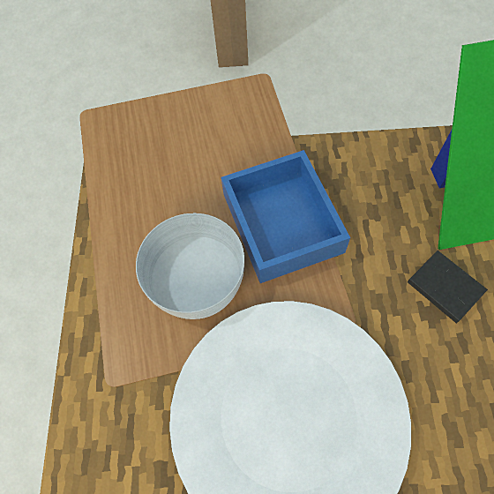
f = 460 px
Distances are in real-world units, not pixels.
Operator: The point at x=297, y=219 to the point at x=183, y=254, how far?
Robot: 6.2 in
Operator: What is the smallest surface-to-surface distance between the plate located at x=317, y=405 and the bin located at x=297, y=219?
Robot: 1.3 in
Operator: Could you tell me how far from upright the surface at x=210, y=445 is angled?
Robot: 74 deg
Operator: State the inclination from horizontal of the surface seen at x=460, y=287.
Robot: 0 deg
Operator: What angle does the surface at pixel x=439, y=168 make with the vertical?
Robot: 0 deg
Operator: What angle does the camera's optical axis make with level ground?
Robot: 64 deg
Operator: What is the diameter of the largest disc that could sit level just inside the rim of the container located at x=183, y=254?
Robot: 5.0 in
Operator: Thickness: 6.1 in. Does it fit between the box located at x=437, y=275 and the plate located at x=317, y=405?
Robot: Nope
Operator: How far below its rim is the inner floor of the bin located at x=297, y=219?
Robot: 1.4 in
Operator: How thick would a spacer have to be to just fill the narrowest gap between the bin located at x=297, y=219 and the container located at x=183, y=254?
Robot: 0.4 in
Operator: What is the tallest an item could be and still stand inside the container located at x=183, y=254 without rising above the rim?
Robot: 1.9 in
